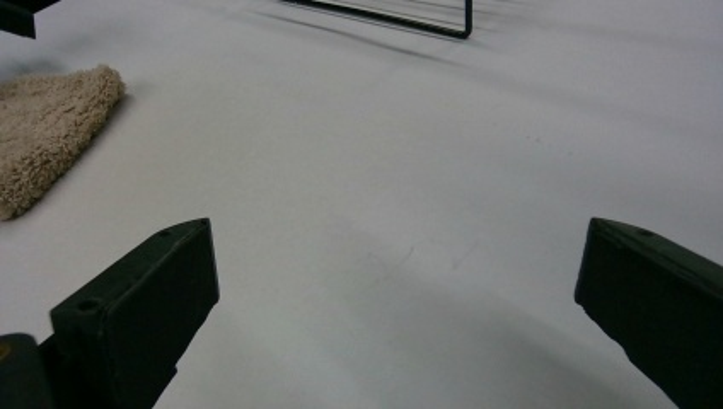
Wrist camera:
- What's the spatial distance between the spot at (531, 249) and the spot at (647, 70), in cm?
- approx. 12.2 centimeters
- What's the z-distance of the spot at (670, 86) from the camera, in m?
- approx. 0.173 meters
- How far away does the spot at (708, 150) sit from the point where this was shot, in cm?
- approx. 14.8 centimeters
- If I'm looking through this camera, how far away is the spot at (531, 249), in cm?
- approx. 13.9 centimeters
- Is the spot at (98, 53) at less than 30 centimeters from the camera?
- no
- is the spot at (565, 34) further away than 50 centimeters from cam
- no
